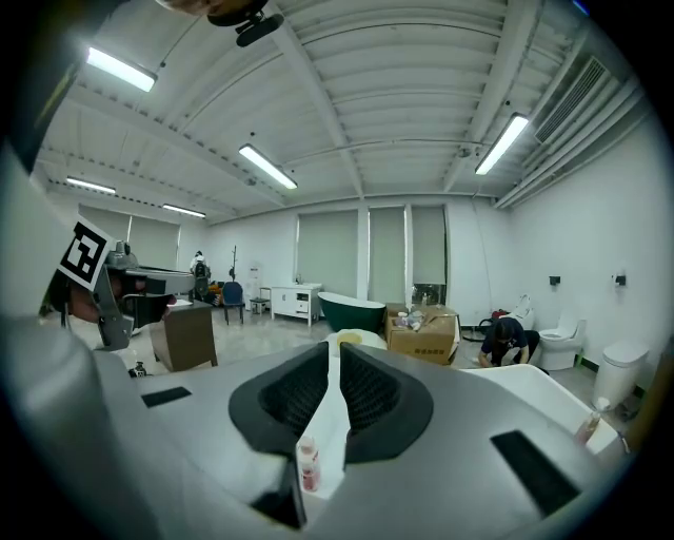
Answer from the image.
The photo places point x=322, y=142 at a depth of 186 centimeters.
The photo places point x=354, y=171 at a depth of 232 centimeters.
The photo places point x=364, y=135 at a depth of 172 centimeters.
